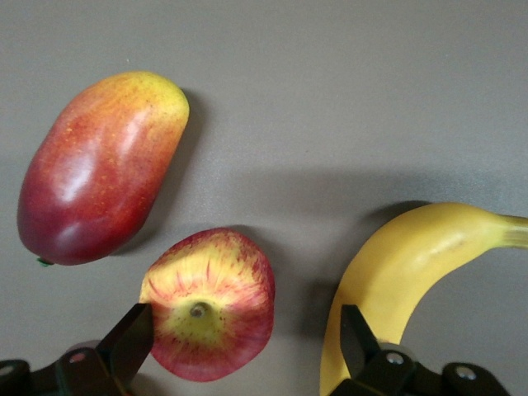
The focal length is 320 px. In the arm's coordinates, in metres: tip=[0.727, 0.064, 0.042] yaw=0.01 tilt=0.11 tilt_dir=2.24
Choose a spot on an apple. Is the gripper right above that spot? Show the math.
Apple: at (210, 304)
Going straight down, the gripper lands at: (246, 322)
Error right in the picture ≈ -0.014 m
Error up in the picture ≈ 0.015 m
Picture right, in the arm's axes = (cos(yaw), sin(yaw)) = (cos(0.01), sin(0.01)) = (1.000, 0.010)
Picture up, in the arm's axes = (-sin(yaw), cos(yaw)) = (-0.010, 1.000)
Move = error right · picture right + error up · picture up = -0.014 · (1.000, 0.010) + 0.015 · (-0.010, 1.000) = (-0.014, 0.015) m
New position = tip + move = (0.727, 0.064) + (-0.014, 0.015) = (0.713, 0.079) m
Distance to move = √((-0.014)² + 0.015²) = 0.021 m
Lined up (within 0.02 m)? 0.021 ≥ 0.02, so no
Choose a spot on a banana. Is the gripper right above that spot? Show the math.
Banana: at (404, 280)
Going straight down, the gripper lands at: (246, 322)
Error right in the picture ≈ 0.082 m
Error up in the picture ≈ 0.020 m
Picture right, in the arm's axes = (cos(yaw), sin(yaw)) = (cos(0.01), sin(0.01)) = (1.000, 0.010)
Picture up, in the arm's axes = (-sin(yaw), cos(yaw)) = (-0.010, 1.000)
Move = error right · picture right + error up · picture up = 0.082 · (1.000, 0.010) + 0.020 · (-0.010, 1.000) = (0.082, 0.021) m
New position = tip + move = (0.727, 0.064) + (0.082, 0.021) = (0.809, 0.085) m
Distance to move = √(0.082² + 0.021²) = 0.085 m
Lined up (within 0.02 m)? 0.085 ≥ 0.02, so no
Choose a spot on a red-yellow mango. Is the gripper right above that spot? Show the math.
Red-yellow mango: at (99, 165)
Going straight down, the gripper lands at: (246, 322)
Error right in the picture ≈ -0.069 m
Error up in the picture ≈ 0.082 m
Picture right, in the arm's axes = (cos(yaw), sin(yaw)) = (cos(0.01), sin(0.01)) = (1.000, 0.010)
Picture up, in the arm's axes = (-sin(yaw), cos(yaw)) = (-0.010, 1.000)
Move = error right · picture right + error up · picture up = -0.069 · (1.000, 0.010) + 0.082 · (-0.010, 1.000) = (-0.070, 0.081) m
New position = tip + move = (0.727, 0.064) + (-0.070, 0.081) = (0.657, 0.145) m
Distance to move = √((-0.070)² + 0.081²) = 0.107 m
Lined up (within 0.02 m)? 0.107 ≥ 0.02, so no
